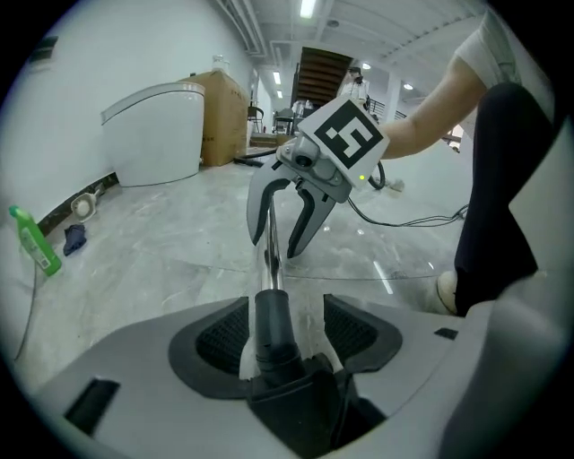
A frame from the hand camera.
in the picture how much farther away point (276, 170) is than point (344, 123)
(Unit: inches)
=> 1.9 inches
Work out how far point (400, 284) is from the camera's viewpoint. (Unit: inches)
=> 9.1 inches
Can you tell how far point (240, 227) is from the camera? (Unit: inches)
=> 12.9 inches
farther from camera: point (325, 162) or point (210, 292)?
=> Point (210, 292)
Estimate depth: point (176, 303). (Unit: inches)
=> 6.2 inches
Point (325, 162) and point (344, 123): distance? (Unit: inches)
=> 1.9 inches
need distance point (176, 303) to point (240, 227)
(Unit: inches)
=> 8.4 inches
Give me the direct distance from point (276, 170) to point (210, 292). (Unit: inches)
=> 8.0 inches
